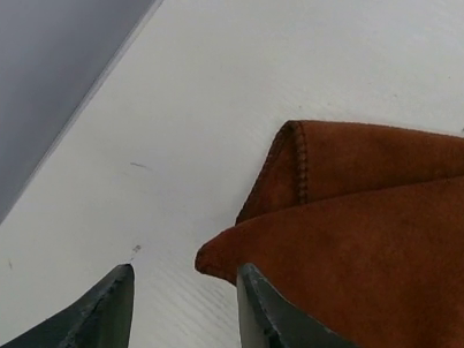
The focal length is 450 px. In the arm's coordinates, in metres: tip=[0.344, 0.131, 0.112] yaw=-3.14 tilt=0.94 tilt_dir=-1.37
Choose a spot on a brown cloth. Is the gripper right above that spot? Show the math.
Brown cloth: pixel (423, 244)
Going straight down, the gripper lands at: (232, 258)
Offset right in the picture ≈ 0.091 m
Offset up in the picture ≈ 0.007 m
Picture right, in the arm's axes = (cos(yaw), sin(yaw)) = (cos(-3.14), sin(-3.14)) = (-1.000, -0.002)
Picture up, in the arm's axes = (-sin(yaw), cos(yaw)) = (0.002, -1.000)
Move = offset right * picture right + offset up * picture up = 0.091 * (-1.000, -0.002) + 0.007 * (0.002, -1.000) = (-0.091, -0.007) m
Target = tip + move = (0.344, 0.131) + (-0.091, -0.007) = (0.253, 0.124) m
Length of the move = sqrt((-0.091)^2 + (-0.007)^2) = 0.091 m
Lined up (within 0.02 m)? 0.091 >= 0.02, so no
